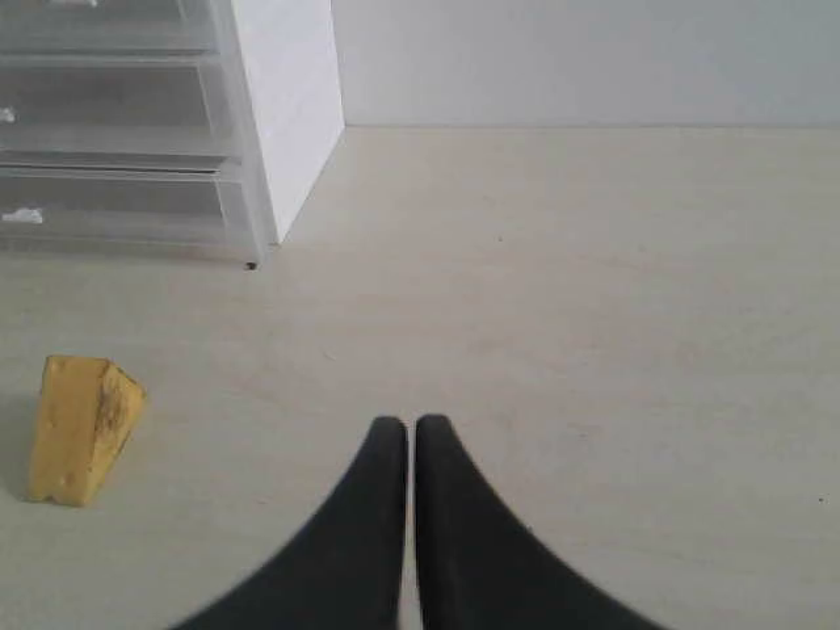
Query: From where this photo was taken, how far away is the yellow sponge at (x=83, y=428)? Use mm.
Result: approximately 319 millimetres
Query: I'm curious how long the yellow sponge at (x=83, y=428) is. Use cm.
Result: approximately 7.2 centimetres
